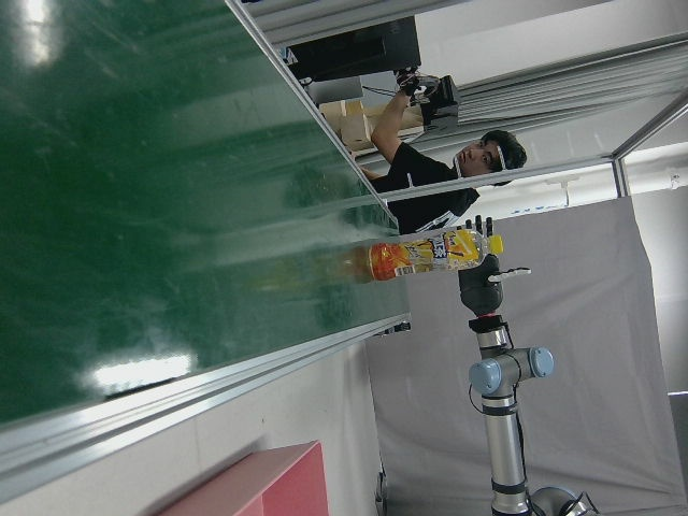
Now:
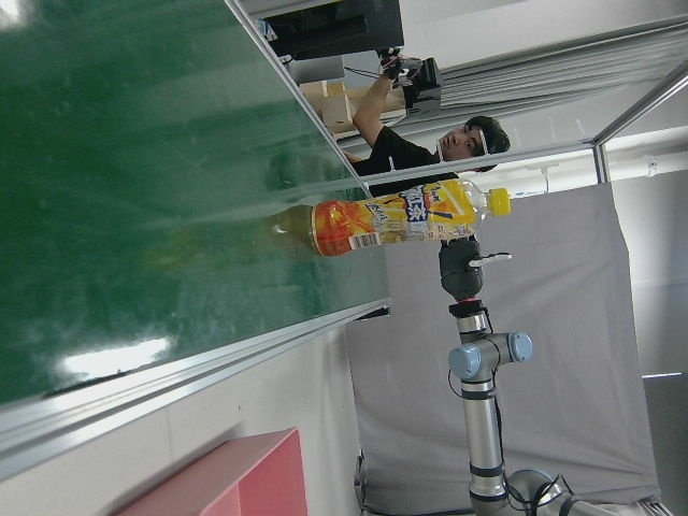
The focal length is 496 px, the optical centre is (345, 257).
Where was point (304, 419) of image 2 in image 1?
[326, 433]
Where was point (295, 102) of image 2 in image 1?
[315, 123]
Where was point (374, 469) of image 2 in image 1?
[395, 485]
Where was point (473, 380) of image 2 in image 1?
[494, 395]
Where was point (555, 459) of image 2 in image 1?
[579, 477]
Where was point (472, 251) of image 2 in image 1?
[491, 266]
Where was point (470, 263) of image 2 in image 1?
[489, 278]
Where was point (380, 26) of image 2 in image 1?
[396, 46]
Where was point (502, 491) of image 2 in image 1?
[525, 509]
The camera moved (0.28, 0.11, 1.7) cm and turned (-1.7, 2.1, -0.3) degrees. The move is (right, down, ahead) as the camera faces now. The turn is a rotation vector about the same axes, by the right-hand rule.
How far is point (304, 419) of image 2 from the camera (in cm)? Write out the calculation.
Match in image 1: (326, 433)
Lens distortion: small
Corrected for the turn = (326, 433) rotated by (1.7, -2.1, 0.3) degrees = (307, 417)
Parallax in x = 307 - 304 = 3 px, too small to triangulate
Estimated depth ≈ 110.6 cm
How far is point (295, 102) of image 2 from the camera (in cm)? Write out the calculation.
Match in image 1: (315, 123)
Lens distortion: small
Corrected for the turn = (315, 123) rotated by (1.7, -2.1, 0.3) degrees = (297, 106)
Parallax in y = 106 - 102 = 4 px, too small to triangulate
Estimated depth ≈ 55.4 cm
